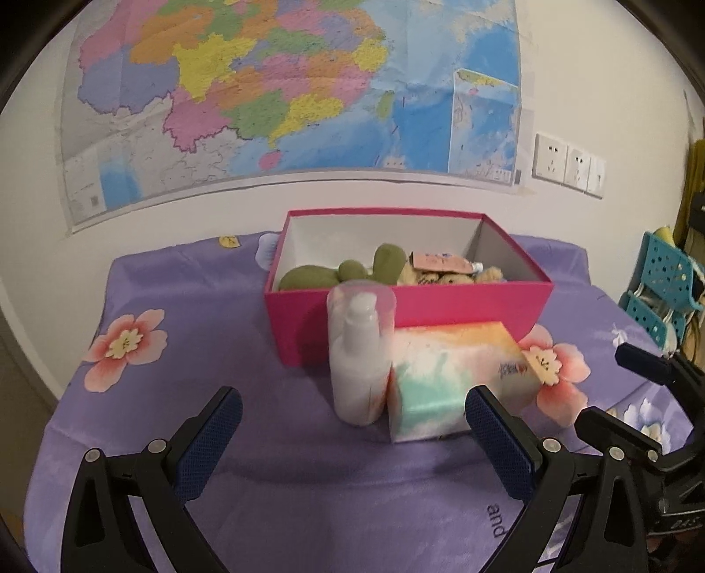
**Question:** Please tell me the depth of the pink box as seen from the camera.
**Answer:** 22.8cm

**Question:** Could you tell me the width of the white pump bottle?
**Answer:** 4.5cm

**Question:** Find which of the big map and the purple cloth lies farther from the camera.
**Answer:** the purple cloth

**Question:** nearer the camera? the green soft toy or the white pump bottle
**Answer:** the white pump bottle

